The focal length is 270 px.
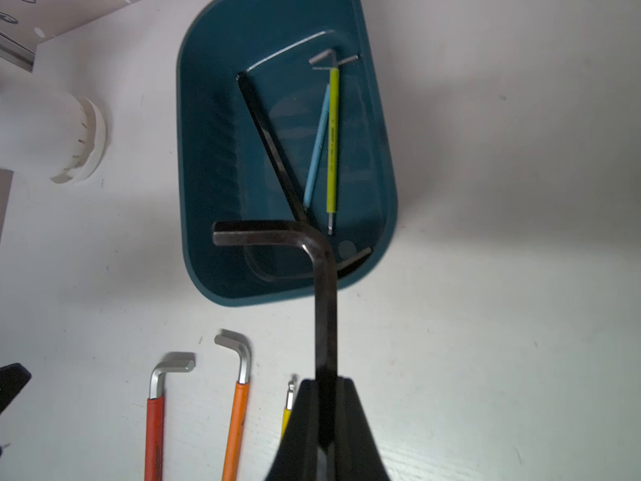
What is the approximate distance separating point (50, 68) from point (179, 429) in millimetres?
542

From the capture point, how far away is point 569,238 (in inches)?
7.01

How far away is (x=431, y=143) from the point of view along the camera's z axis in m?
0.215

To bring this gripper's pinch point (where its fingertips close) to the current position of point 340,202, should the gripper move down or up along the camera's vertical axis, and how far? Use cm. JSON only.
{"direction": "up", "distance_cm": 8.1}

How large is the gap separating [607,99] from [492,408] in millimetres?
210

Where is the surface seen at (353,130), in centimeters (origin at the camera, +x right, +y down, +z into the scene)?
(2.9, -9.0, 23.6)

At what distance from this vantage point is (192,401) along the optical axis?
0.262 metres

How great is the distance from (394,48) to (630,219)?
0.673 feet

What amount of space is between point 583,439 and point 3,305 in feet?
2.164

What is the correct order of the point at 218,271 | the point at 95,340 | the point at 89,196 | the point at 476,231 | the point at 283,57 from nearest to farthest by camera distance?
the point at 476,231
the point at 218,271
the point at 283,57
the point at 95,340
the point at 89,196

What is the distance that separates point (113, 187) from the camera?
0.341 meters

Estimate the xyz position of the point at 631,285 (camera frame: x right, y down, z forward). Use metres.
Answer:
(0.192, 0.026, 0.165)

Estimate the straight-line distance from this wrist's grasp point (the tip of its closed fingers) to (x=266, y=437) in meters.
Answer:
0.180

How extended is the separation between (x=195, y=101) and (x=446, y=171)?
0.220 m

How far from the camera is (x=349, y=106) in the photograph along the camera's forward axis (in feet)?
0.790

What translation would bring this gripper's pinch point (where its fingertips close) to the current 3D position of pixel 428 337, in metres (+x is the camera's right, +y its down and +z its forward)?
(0.079, 0.017, 0.104)

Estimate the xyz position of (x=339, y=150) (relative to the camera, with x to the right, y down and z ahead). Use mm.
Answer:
(17, -75, 239)

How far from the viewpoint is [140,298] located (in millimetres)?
302

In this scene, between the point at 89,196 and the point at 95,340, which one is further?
the point at 89,196

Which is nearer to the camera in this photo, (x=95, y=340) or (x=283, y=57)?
(x=283, y=57)

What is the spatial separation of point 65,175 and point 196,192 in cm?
26.7

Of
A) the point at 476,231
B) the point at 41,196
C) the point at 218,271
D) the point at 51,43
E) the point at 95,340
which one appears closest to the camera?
the point at 476,231

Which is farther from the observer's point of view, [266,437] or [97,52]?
[97,52]

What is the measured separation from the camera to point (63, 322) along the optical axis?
0.341m

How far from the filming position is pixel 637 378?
6.27 inches

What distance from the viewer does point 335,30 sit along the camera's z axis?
0.836 feet

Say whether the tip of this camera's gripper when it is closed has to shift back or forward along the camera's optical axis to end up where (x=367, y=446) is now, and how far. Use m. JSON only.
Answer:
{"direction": "back", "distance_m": 0.030}
